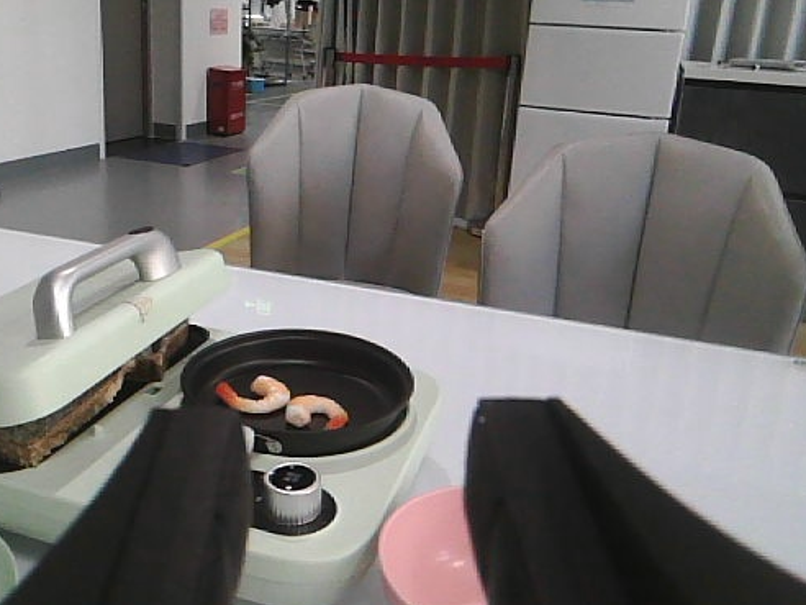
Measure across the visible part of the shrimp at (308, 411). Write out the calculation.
Physical size: about 4.2 cm
Opposite edges: (285, 410), (346, 413)
Apparent size = sqrt((346 - 285)^2 + (413 - 410)^2) = 61 px
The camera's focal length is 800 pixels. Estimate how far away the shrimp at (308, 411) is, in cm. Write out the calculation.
Depth = focal length * physical size / apparent size = 800 * 4.2 / 61 = 55.1 cm
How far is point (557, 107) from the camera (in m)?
3.186
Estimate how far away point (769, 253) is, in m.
1.170
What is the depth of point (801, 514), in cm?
58.2
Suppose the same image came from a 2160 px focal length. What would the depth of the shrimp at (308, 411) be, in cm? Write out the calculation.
Depth = focal length * physical size / apparent size = 2160 * 4.2 / 61 = 148.7 cm
